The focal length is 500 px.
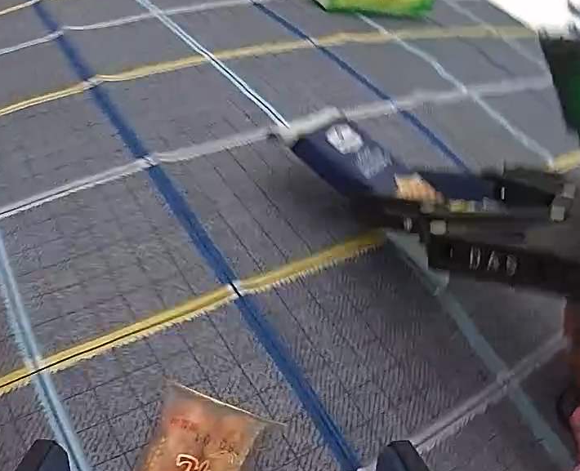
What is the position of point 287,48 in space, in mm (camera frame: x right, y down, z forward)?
(2, -171, 438)

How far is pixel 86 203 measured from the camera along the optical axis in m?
0.28

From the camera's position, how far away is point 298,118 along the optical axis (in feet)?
1.19

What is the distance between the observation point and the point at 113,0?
477 mm

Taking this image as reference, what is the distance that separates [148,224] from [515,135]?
32.8 centimetres

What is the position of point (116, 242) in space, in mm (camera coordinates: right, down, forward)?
(-93, 2, 261)

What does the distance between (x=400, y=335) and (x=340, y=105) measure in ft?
0.66

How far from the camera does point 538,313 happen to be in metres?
0.28

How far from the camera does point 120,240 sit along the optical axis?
262 mm

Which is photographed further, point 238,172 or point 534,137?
point 534,137

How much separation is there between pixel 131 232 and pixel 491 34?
54.7 centimetres

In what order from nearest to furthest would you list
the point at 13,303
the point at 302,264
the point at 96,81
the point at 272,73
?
1. the point at 13,303
2. the point at 302,264
3. the point at 96,81
4. the point at 272,73

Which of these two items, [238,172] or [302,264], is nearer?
[302,264]

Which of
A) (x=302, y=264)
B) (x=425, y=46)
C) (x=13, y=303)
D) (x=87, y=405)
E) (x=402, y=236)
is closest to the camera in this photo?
(x=87, y=405)

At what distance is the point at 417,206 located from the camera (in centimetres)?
23.9

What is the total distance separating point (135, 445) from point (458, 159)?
302 millimetres

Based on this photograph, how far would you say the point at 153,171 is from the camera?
0.30 m

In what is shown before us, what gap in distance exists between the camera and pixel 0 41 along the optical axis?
401mm

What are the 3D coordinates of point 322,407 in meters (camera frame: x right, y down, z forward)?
(0.016, 0.077, 0.218)

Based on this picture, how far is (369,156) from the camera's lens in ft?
0.95

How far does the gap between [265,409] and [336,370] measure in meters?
0.04

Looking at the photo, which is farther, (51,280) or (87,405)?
(51,280)

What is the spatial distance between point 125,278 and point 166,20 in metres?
0.31
